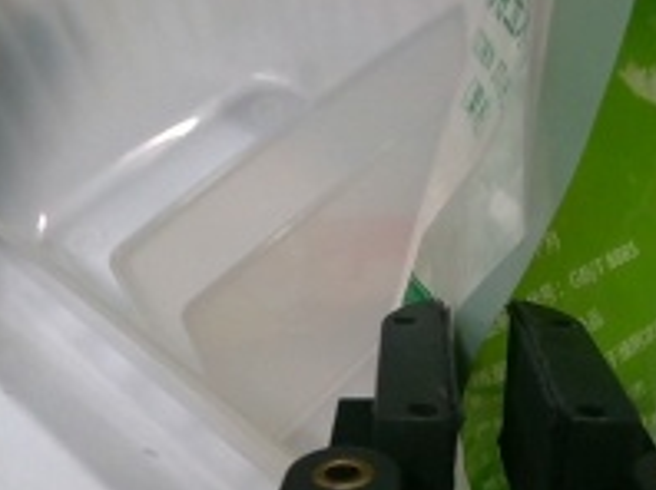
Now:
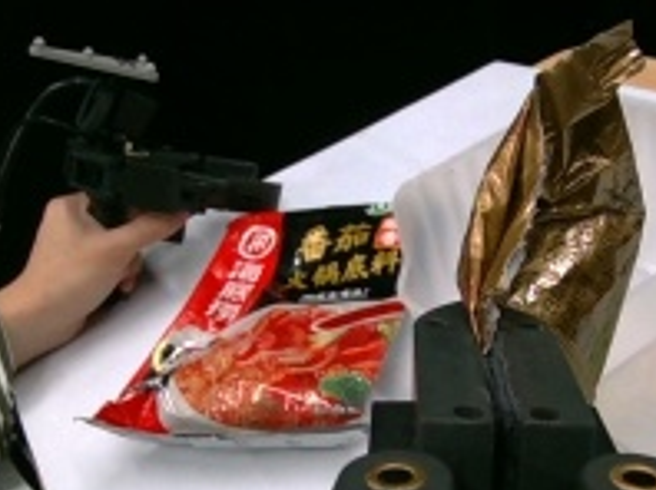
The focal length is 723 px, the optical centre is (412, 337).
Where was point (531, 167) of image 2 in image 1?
moved
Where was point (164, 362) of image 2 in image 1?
out of view
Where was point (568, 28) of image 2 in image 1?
out of view
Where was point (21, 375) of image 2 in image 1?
out of view
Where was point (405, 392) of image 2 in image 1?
out of view
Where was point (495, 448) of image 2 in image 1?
on the gripper
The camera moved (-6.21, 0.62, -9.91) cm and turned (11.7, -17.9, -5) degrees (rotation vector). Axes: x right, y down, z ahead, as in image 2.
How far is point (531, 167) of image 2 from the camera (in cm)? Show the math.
In image 1: it moved, so can't triangulate
Estimated depth ≈ 11.5 cm
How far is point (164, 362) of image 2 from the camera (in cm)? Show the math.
In image 1: out of view, so can't triangulate
Estimated depth ≈ 38.9 cm
